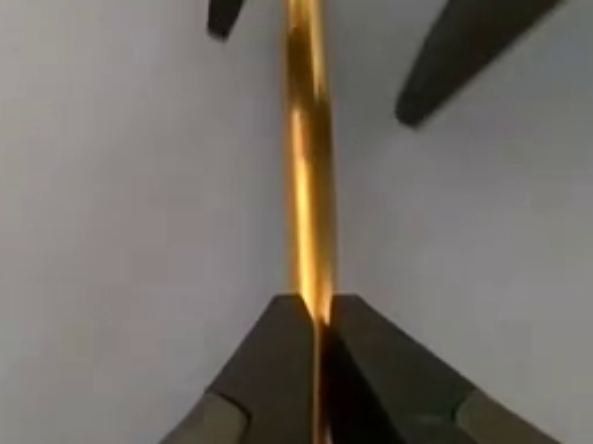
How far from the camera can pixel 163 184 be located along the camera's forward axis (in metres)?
0.145

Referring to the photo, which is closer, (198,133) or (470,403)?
(470,403)

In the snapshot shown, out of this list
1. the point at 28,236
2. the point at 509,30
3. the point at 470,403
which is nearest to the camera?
the point at 470,403

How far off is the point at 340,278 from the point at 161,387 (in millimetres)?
39

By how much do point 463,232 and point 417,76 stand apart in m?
0.034

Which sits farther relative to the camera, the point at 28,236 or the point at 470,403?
the point at 28,236

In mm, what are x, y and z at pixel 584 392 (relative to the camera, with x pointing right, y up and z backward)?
(52, -31, -138)

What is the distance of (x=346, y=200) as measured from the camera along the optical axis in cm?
14.7

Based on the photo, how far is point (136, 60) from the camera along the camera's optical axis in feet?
0.504

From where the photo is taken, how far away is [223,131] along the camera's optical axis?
15.0 cm

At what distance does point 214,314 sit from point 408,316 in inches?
1.42

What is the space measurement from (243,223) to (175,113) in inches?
1.08

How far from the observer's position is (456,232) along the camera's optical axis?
146 mm

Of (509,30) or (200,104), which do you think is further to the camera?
(200,104)

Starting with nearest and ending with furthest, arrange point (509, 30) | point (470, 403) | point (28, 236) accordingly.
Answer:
point (470, 403), point (509, 30), point (28, 236)

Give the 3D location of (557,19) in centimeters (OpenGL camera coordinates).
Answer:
(5.5, 4.3, -16.3)

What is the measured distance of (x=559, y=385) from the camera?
0.138 metres

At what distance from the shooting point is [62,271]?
13.9 centimetres

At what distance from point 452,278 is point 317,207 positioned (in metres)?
0.029

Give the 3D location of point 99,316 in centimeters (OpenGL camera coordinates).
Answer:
(-3.7, -1.8, -13.6)

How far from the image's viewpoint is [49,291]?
13.7 centimetres

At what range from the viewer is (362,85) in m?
0.155
